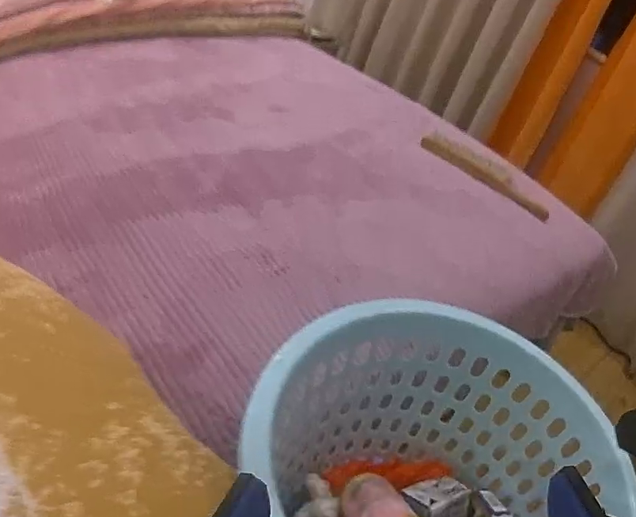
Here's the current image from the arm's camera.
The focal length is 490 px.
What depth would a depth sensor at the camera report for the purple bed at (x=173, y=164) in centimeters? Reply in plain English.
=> Somewhere near 77.5 centimetres.
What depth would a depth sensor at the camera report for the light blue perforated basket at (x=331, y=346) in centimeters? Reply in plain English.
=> Somewhere near 30.8 centimetres.
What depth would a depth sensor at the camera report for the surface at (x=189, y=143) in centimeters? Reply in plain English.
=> Somewhere near 84.4 centimetres.
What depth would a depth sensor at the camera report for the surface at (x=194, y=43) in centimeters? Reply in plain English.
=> Somewhere near 142.1 centimetres.
